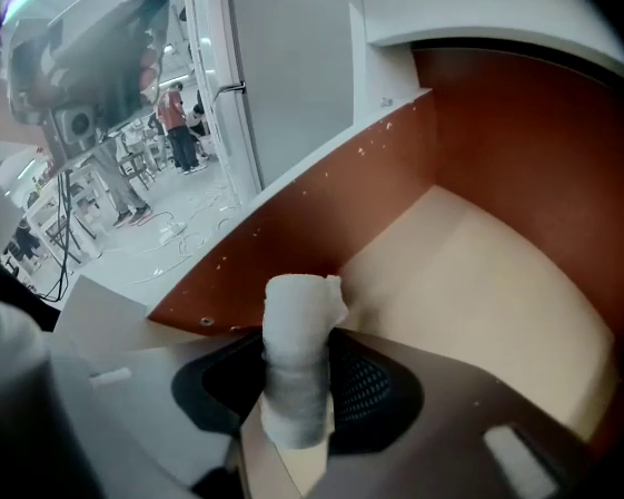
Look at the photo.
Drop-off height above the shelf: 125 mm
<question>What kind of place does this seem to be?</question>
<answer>It seems to be a bright indoor room with a white floor, where people are standing among furniture and cables.</answer>
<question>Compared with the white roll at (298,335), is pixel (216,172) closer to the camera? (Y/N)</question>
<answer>N</answer>
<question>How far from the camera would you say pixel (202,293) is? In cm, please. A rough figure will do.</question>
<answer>Maybe 10 centimeters.</answer>
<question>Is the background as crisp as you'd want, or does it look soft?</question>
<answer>The background looks soft and a little blurry, with bright, washed-out areas.</answer>
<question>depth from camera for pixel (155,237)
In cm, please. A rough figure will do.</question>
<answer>Looks like 103 centimeters.</answer>
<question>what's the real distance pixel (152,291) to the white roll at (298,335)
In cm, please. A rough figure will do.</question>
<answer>Close to 112 centimeters.</answer>
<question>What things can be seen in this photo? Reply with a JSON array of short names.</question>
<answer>["gripper fingers", "white cylindrical object", "reddish-brown panels", "pale beige surface", "grey door with a handle", "people", "white floor", "cables", "chair"]</answer>
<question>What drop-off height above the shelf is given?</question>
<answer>The drop-off height given is 125 mm above the shelf.</answer>
